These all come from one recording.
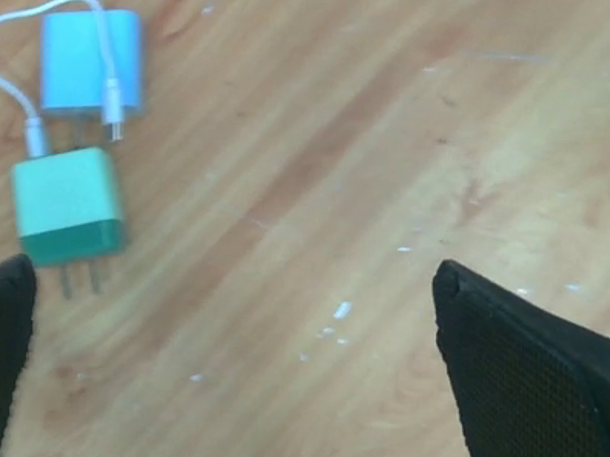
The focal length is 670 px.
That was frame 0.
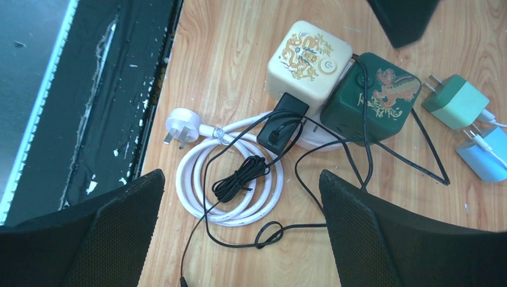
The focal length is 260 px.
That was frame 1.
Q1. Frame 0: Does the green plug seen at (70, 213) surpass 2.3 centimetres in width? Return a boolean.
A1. True

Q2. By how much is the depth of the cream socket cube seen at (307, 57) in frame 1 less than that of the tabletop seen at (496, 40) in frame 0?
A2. 9.4 centimetres

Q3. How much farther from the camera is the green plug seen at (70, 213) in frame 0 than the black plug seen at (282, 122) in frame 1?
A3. 5.4 centimetres

